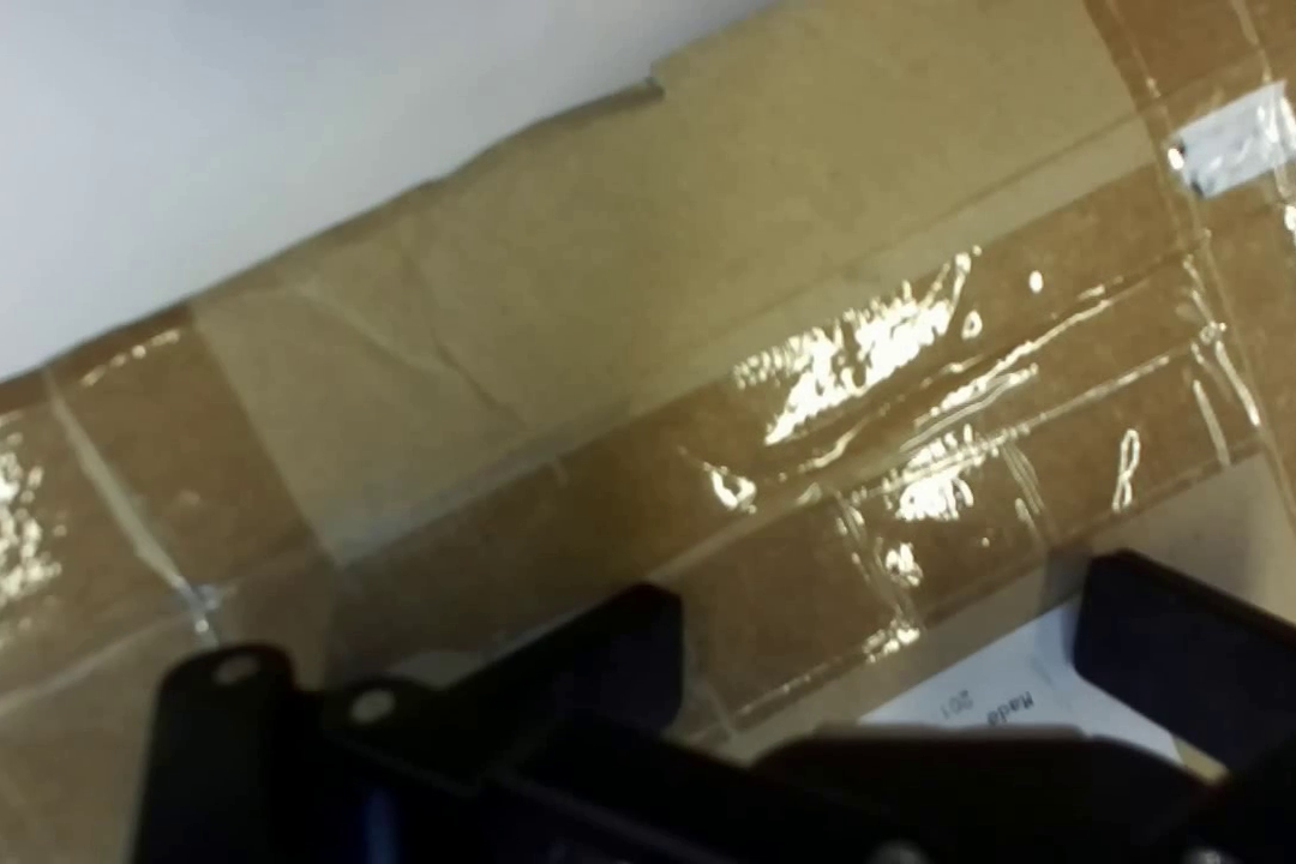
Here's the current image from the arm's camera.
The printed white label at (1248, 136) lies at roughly 0.15 m from the camera.
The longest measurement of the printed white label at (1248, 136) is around 0.02 m.
